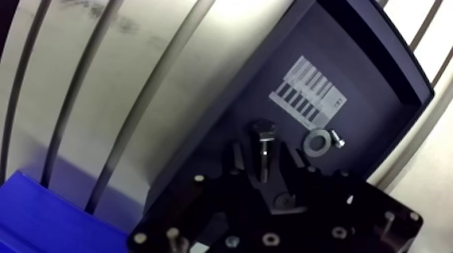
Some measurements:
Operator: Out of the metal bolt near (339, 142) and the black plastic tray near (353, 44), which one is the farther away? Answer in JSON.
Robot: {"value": "metal bolt"}
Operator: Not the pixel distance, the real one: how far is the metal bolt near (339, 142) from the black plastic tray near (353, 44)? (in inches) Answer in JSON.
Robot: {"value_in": 2.9}
